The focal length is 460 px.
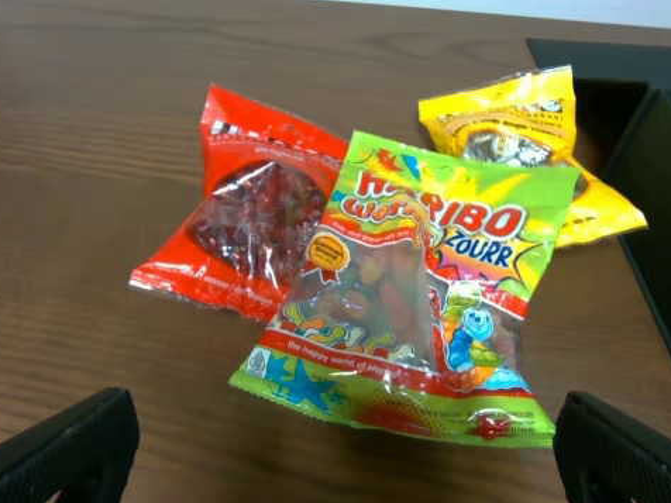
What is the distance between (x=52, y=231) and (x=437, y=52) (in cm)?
38.3

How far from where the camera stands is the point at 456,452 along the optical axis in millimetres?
208

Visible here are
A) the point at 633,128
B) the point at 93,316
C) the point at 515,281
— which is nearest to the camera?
the point at 515,281

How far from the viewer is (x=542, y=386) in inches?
9.03

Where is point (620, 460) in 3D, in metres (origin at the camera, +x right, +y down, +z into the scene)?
(0.046, 0.034, 0.073)

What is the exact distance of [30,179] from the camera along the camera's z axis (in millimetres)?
324

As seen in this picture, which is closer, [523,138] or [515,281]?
[515,281]

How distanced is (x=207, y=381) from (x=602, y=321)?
21.8cm

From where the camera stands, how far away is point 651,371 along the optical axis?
0.772 feet

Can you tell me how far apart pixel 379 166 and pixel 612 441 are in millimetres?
236

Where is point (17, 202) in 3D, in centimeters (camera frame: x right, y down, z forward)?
(-21.4, -3.3, 30.9)

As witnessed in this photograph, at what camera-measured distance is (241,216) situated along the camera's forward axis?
0.822 feet

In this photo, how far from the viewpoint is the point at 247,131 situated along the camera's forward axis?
305mm

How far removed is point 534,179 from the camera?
0.25 metres

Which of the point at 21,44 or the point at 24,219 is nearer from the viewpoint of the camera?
the point at 24,219

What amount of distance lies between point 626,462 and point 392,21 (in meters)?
0.53

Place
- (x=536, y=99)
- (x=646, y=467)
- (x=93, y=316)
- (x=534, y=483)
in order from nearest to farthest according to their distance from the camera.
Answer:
(x=646, y=467) → (x=534, y=483) → (x=93, y=316) → (x=536, y=99)

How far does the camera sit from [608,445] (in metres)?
0.08

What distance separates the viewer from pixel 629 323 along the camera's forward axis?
25.5 centimetres

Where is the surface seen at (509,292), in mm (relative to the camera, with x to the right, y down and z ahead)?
(88, 21, 230)

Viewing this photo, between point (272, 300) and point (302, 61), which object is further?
point (302, 61)

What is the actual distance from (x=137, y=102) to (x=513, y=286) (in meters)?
0.34

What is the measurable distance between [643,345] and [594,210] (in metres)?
0.08
